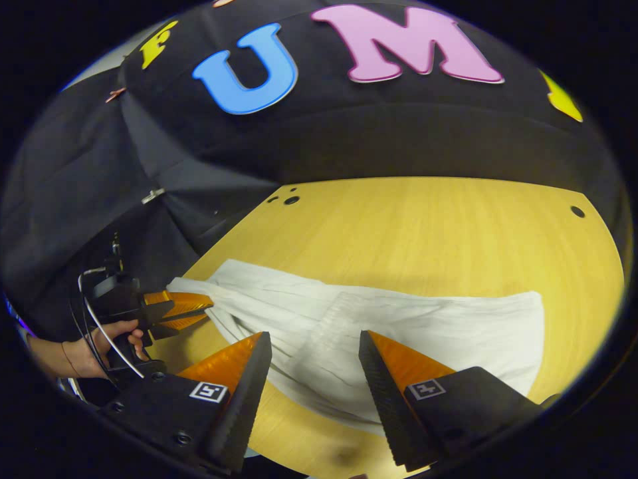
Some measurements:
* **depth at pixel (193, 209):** 83.5 centimetres.
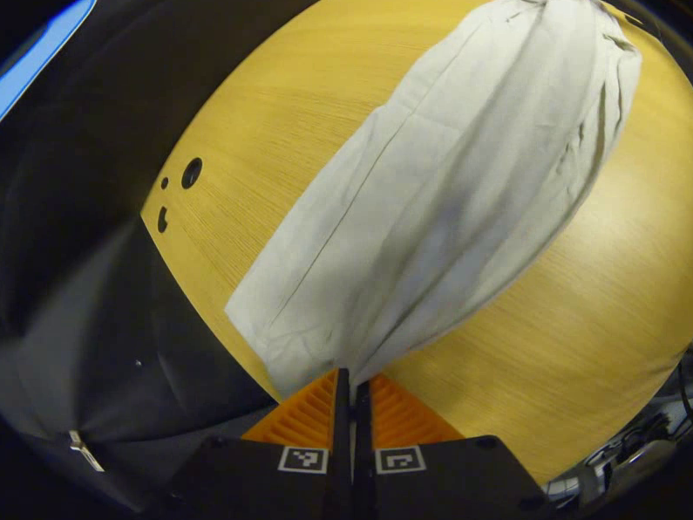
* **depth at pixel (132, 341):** 40.2 centimetres.
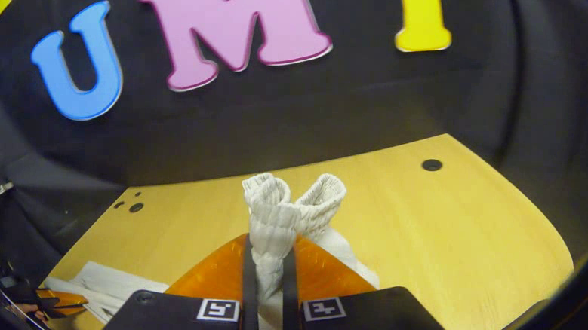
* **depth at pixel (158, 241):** 52.5 centimetres.
